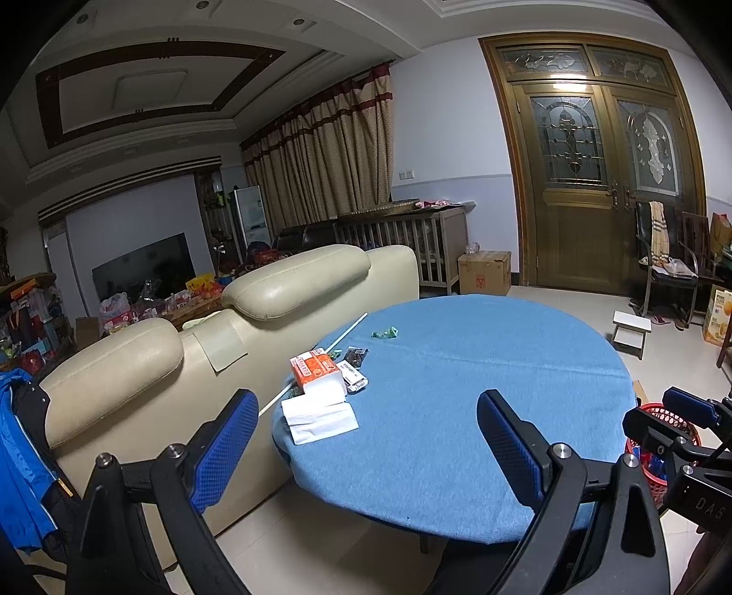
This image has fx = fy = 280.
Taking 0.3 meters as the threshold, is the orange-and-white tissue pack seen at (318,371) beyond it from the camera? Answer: Yes
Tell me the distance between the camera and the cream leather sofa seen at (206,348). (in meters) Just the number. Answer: 0.63
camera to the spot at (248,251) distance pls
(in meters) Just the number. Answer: 4.12
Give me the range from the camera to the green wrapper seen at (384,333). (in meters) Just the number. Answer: 0.83
